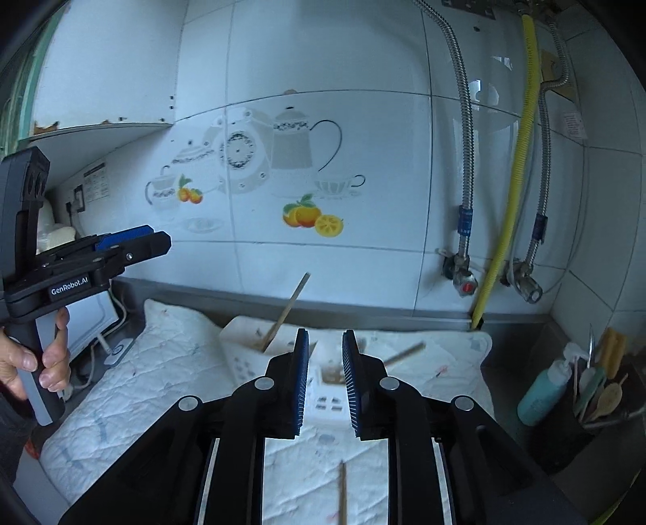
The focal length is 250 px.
Question: farther from camera: pixel (420, 177) or pixel (366, 306)?
Answer: Pixel (366, 306)

Question: Estimate how far from the lens pixel (245, 140) is. I need it in centimeters.
Answer: ~35.0 centimeters

Question: Please report the distance between the lens and the quilted mat near (162, 364). I need it in centimeters.
Answer: ~42.2 centimeters

Question: What depth does the camera see pixel (397, 240) at, in centimeters?
Answer: ~37.5 centimeters

Question: Distance of pixel (285, 483) from camera < 40 centimeters? Write 1 for yes and 0 for no.
Answer: 1

Question: Distance of pixel (261, 289) from the lens, in centimeters?
Answer: ~46.7 centimeters

